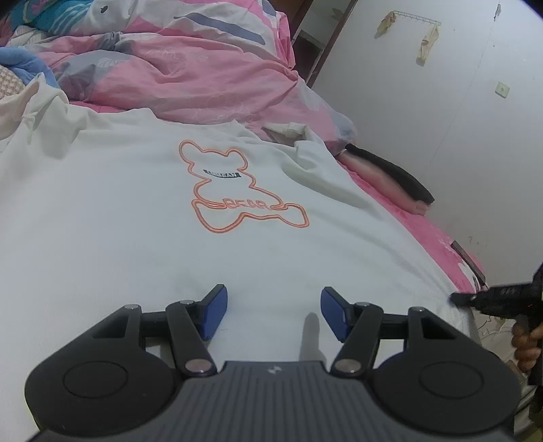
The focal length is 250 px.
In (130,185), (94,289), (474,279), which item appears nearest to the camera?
(94,289)

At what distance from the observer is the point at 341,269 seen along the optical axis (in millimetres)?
237

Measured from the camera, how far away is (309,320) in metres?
0.169

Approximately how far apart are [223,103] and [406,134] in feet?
4.605

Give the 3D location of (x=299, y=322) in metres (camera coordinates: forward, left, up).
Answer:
(0.165, -0.018, -0.058)

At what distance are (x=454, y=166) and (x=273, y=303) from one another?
5.099 ft

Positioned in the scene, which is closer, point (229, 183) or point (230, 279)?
point (230, 279)

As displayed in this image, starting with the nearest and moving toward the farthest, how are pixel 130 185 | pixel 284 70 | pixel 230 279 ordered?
pixel 230 279
pixel 130 185
pixel 284 70

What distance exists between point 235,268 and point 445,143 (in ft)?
5.228

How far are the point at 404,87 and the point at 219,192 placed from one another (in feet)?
5.690

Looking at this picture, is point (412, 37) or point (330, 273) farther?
point (412, 37)

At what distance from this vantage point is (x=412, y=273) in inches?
11.58

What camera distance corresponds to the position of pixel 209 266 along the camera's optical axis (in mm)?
172

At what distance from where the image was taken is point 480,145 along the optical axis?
1.049m

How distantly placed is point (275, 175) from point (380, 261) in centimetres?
19.0

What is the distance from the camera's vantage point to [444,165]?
1244mm

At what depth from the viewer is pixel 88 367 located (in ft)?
0.167

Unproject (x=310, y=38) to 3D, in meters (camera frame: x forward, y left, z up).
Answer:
(2.126, -0.408, 2.088)

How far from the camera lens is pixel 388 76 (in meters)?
1.431

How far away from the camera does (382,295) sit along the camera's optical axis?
22.9cm

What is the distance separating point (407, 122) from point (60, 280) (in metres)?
1.789

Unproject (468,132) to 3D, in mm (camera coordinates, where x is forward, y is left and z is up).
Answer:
(1093, -1152, 601)

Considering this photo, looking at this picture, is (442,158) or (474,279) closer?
(474,279)
